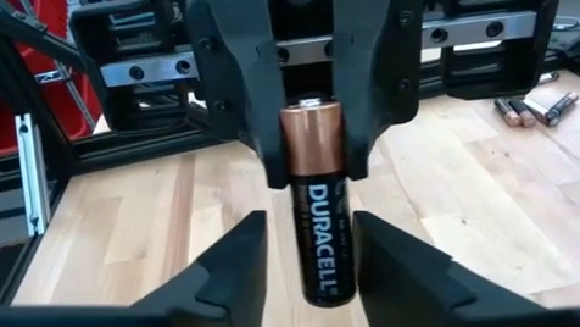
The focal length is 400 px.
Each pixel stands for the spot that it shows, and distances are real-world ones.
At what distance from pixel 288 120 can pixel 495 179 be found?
394 mm

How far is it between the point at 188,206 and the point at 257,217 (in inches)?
14.95

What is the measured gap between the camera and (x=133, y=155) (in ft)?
1.797

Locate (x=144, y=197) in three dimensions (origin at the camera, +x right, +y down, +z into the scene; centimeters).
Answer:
(-18.3, 4.2, 48.8)

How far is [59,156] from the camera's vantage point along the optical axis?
51.9 cm

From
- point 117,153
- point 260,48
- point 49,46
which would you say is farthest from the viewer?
point 117,153

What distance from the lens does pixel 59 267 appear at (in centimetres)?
41.4

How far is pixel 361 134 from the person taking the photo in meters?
0.096

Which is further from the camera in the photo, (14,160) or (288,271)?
(14,160)

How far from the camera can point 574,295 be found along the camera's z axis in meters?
0.311

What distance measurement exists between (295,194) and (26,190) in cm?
49.5

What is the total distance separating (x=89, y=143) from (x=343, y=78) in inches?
22.03

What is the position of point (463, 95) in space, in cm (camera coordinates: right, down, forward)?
(7.4, -2.9, 16.9)

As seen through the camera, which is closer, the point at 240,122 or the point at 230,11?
the point at 230,11

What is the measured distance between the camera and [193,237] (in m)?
0.421

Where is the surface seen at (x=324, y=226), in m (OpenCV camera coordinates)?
(0.008, 0.015, 0.095)

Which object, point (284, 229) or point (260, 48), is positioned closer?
point (260, 48)

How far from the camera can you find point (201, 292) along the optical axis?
62mm

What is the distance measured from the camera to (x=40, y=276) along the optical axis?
408 mm

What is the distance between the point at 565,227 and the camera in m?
0.362

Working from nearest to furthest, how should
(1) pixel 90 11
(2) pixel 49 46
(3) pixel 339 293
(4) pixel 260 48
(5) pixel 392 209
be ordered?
(3) pixel 339 293 → (4) pixel 260 48 → (1) pixel 90 11 → (5) pixel 392 209 → (2) pixel 49 46

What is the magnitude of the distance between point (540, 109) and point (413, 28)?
43.8 centimetres

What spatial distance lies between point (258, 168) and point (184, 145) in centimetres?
12.6
